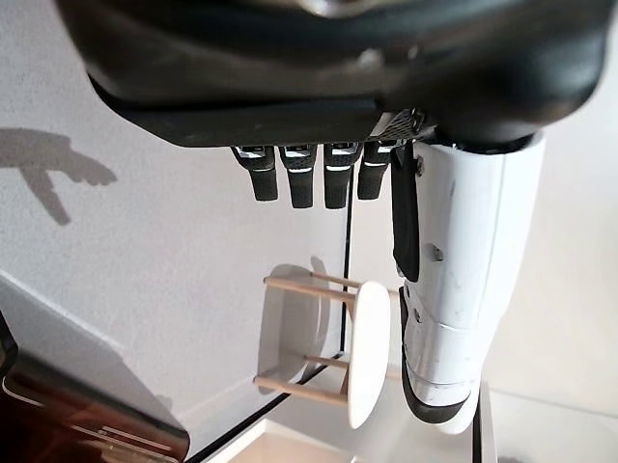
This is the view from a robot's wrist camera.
Work out how far the white stool at x=359, y=352 is from the point at x=93, y=113. (Unit: inches) A rough figure will do. Answer: 32 inches
How do the white stool at x=359, y=352 and the point at x=384, y=363 compare, which is closer to the camera? Answer: the white stool at x=359, y=352
What's the range from the camera to the point at x=51, y=43, in inches? A rough figure will do. Answer: 22 inches
Which is further off, the point at x=560, y=243 or the point at x=10, y=220? Answer: the point at x=560, y=243
Determine whether the point at x=93, y=113 or the point at x=267, y=396 is closer to the camera. Answer: the point at x=93, y=113
What's the camera's distance to the point at x=65, y=148, in inches? A rough figure will do. Answer: 23 inches
What distance separates the point at x=267, y=396 from the point at x=560, y=243, in inches? A rough figure will do. Answer: 50 inches
